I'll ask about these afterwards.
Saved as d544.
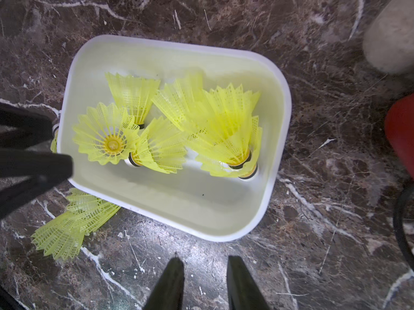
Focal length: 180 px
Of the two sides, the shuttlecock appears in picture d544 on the left.
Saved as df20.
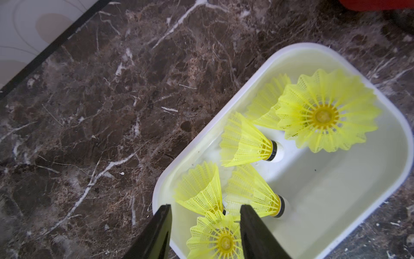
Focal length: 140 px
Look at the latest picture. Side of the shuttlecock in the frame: right.
